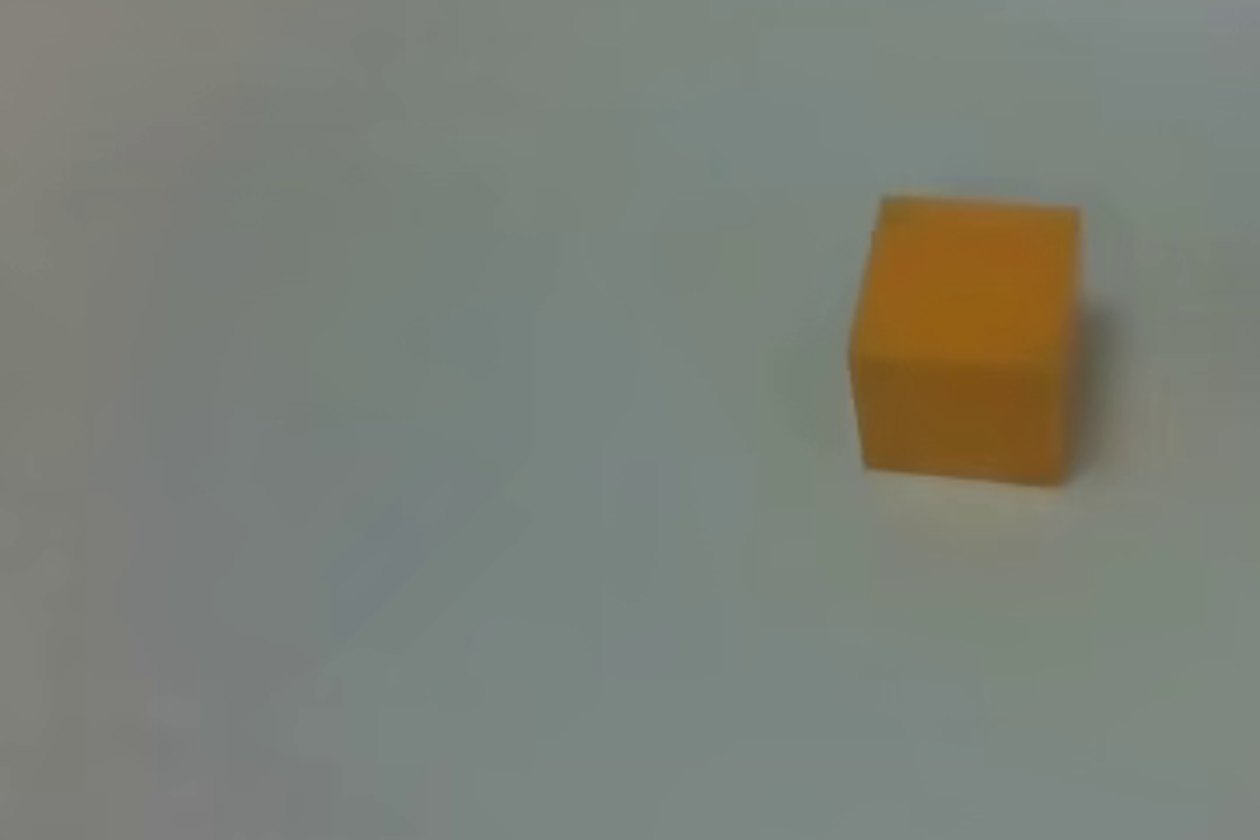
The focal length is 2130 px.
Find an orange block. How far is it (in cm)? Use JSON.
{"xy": [964, 327], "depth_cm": 39.6}
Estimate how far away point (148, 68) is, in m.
0.522
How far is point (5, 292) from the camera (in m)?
0.480
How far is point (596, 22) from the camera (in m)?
0.517
